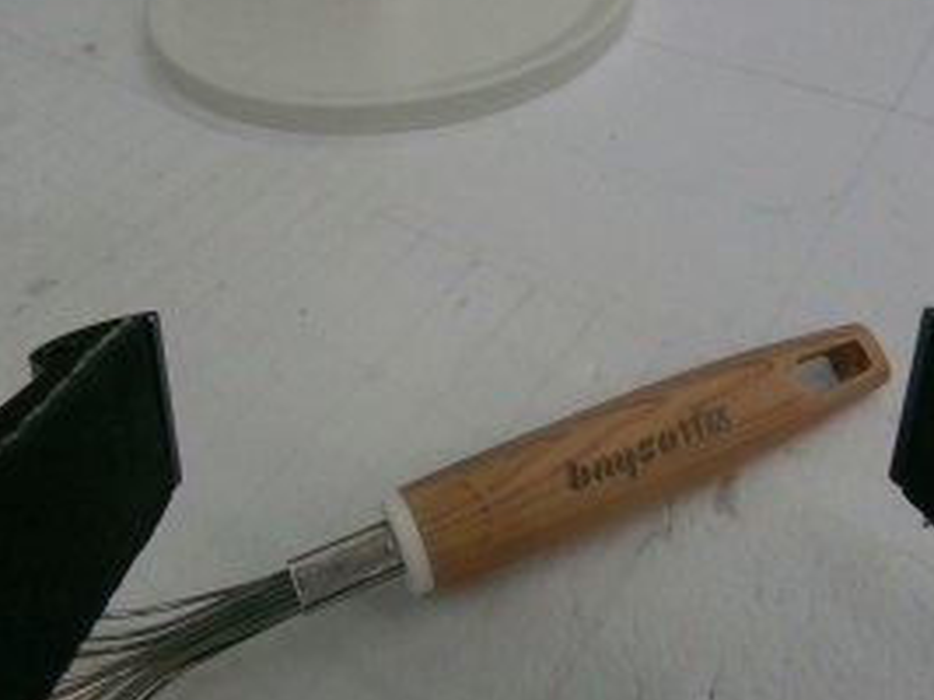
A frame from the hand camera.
1. Tell me how wide the handle seen at x=606, y=460 is. (in mm)
21 millimetres, roughly.
2. Checking: how far is the handle seen at x=606, y=460 from my camera right now, in mm?
153 millimetres, roughly.
